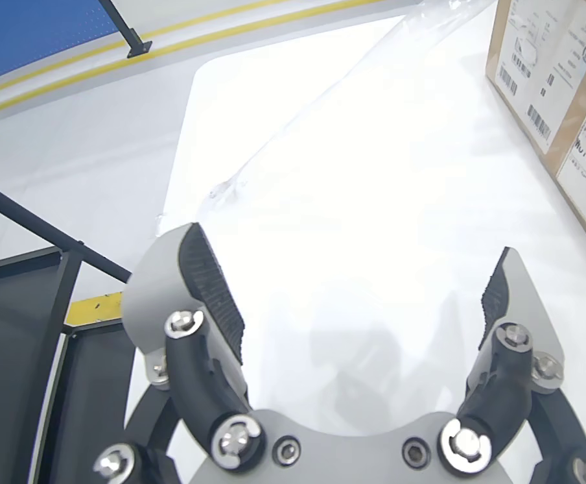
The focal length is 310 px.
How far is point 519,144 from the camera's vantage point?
217 mm

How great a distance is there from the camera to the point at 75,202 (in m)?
1.34

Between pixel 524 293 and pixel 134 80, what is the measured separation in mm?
2090

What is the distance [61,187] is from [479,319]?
1.66 meters

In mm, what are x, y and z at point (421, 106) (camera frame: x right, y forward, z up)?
(117, 269, 126)

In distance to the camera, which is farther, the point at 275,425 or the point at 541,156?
the point at 541,156

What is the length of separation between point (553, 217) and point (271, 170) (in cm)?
22.3

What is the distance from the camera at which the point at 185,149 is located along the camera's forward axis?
1.079ft

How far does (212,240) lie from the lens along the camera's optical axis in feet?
0.85

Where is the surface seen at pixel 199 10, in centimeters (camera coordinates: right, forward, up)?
(-55.5, 184.1, 135.2)

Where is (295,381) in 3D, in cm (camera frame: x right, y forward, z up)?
(0.2, 18.5, -8.3)

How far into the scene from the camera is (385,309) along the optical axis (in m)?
0.19

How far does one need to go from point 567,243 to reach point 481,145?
0.10 meters

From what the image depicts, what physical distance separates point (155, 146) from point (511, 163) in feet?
4.68

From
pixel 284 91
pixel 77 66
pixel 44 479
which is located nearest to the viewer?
pixel 284 91

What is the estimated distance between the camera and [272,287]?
222 millimetres

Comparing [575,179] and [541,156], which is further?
[541,156]

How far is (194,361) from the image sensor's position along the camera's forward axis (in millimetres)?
76

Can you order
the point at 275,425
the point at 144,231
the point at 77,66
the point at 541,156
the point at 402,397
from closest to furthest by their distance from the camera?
1. the point at 275,425
2. the point at 402,397
3. the point at 541,156
4. the point at 144,231
5. the point at 77,66

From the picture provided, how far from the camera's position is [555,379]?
2.76 inches

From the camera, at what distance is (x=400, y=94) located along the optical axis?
284 millimetres

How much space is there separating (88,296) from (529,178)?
3.915ft

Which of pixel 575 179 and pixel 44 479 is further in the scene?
pixel 44 479
